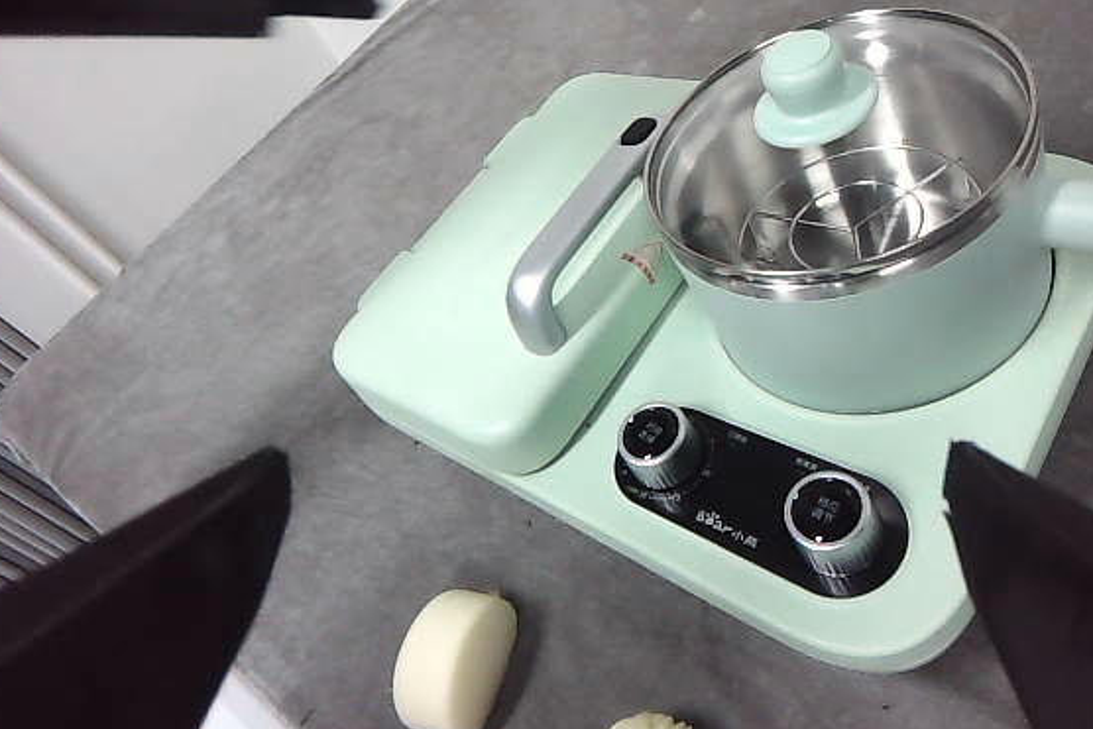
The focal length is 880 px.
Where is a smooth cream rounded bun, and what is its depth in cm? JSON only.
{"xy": [457, 645], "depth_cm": 39.5}
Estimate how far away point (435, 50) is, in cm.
92.0
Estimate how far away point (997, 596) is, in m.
0.11
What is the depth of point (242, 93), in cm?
157.5
